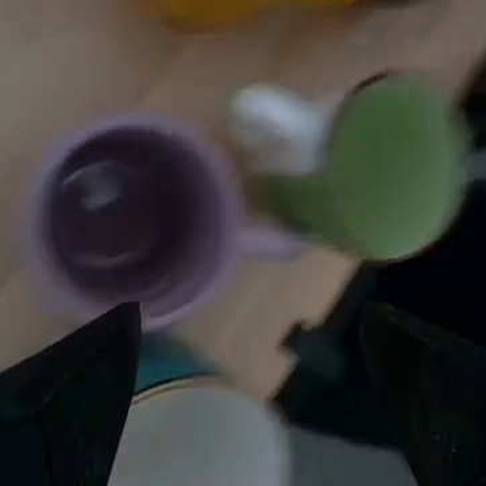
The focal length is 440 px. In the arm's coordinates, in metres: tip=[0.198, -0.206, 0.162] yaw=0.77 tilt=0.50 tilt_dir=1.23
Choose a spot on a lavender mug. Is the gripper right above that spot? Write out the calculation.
Lavender mug: at (141, 235)
Spot straight below the gripper: (161, 272)
Error right in the picture ≈ -0.005 m
Error up in the picture ≈ 0.015 m
Picture right, in the arm's axes = (cos(yaw), sin(yaw)) = (cos(0.77), sin(0.77)) = (0.718, 0.696)
Picture up, in the arm's axes = (-sin(yaw), cos(yaw)) = (-0.696, 0.718)
Move = error right × picture right + error up × picture up = -0.005 × (0.718, 0.696) + 0.015 × (-0.696, 0.718) = (-0.014, 0.007) m
Target = tip + move = (0.198, -0.206) + (-0.014, 0.007) = (0.184, -0.199) m
Length of the move = √((-0.014)² + 0.007²) = 0.016 m
Lined up (within 0.02 m)? 0.016 < 0.02, so yes
